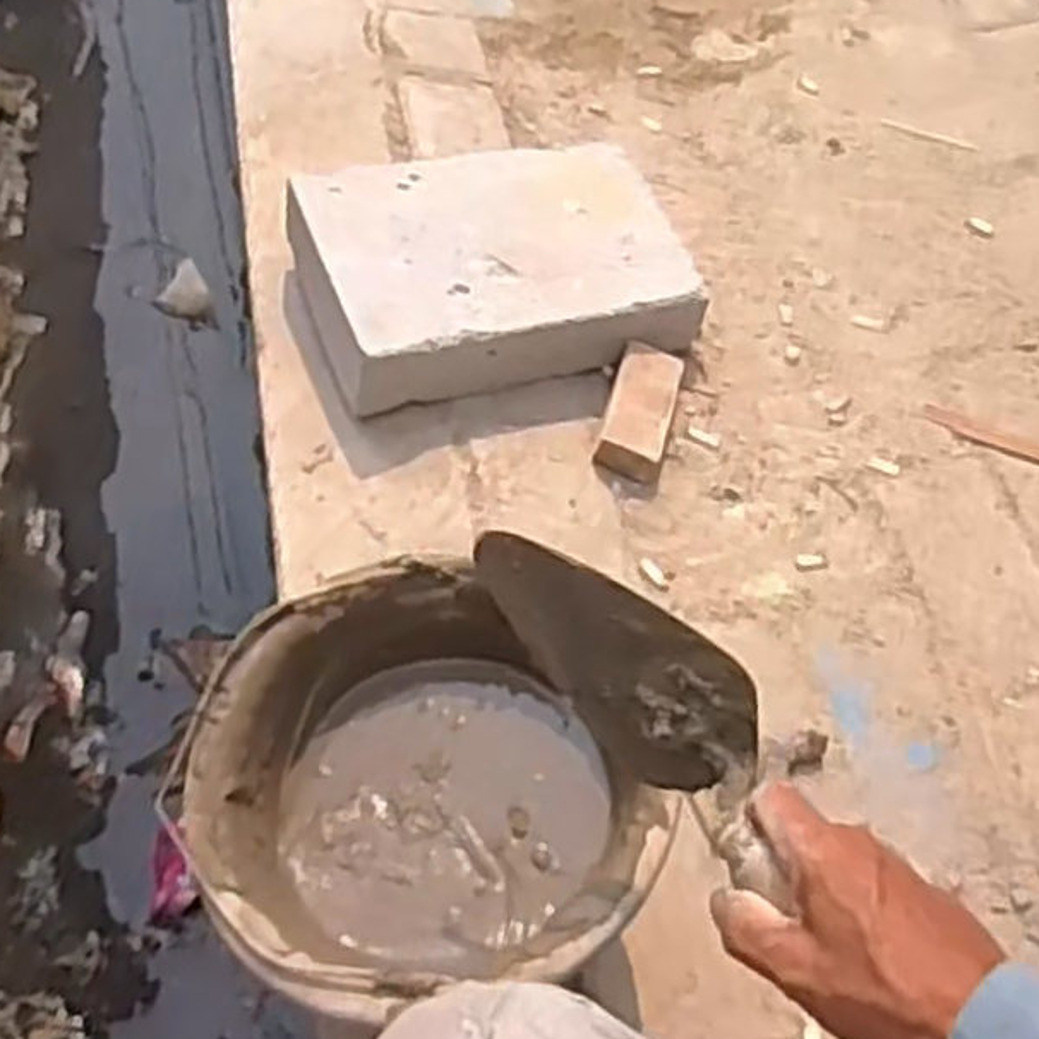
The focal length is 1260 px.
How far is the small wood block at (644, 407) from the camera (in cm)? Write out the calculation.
Edge pixels: (660, 350), (624, 480)
True span ≈ 11.0 cm
Apparent span = sqrt((660 - 624)^2 + (480 - 350)^2) = 135 px
Depth = focal length * true span / apparent span = 1260 * 11.0 / 135 = 102.7 cm
